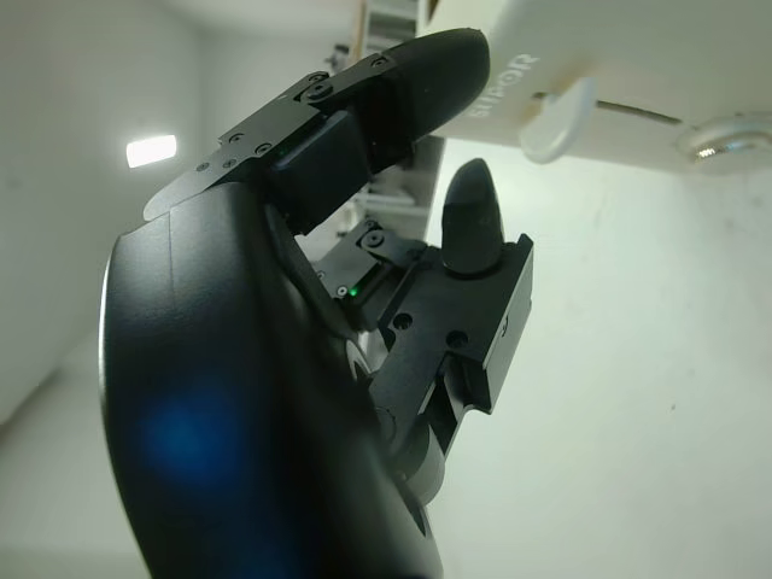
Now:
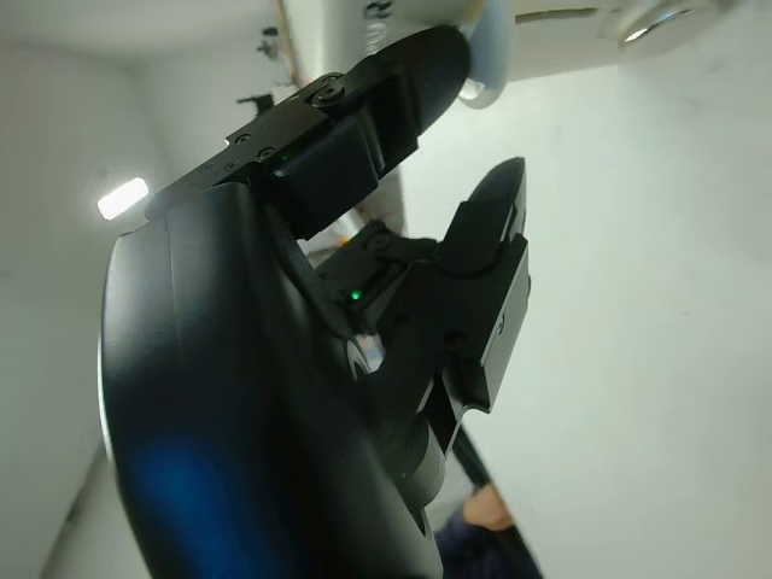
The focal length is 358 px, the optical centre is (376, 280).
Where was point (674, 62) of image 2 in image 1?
[723, 186]
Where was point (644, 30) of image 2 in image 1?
[712, 151]
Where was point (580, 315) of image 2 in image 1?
[573, 385]
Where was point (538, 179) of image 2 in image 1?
[569, 252]
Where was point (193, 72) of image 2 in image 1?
[260, 61]
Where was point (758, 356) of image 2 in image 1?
[731, 458]
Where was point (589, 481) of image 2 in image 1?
[533, 551]
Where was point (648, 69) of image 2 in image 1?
[698, 186]
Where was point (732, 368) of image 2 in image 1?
[705, 465]
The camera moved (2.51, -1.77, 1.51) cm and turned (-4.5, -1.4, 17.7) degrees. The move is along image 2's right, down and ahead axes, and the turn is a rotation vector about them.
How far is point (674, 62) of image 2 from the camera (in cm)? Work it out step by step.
Match in image 1: (723, 186)
Lens distortion: small
With the camera's turn undone = (723, 186) rotated by (4.5, 1.4, -17.7) degrees = (701, 43)
Shift in x = 701 - 674 = 27 px
Pixels from centre = 701 - 376 = 325 px
Depth = (focal length × move right - pixels from centre × move ahead) / shift = (358 × 2.51 - 325 × 1.51) / 27 = (898.58 - 490.75) / 27 = 407.83 / 27 = 15.1 cm
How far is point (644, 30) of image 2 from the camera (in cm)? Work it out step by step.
Match in image 1: (712, 151)
Lens distortion: small
With the camera's turn undone = (712, 151) rotated by (4.5, 1.4, -17.7) degrees = (680, 10)
Shift in x = 680 - 644 = 36 px
Pixels from centre = 680 - 376 = 304 px
Depth = (focal length × move right - pixels from centre × move ahead) / shift = (358 × 2.51 - 304 × 1.51) / 36 = (898.58 - 459.04) / 36 = 439.54 / 36 = 12.2 cm
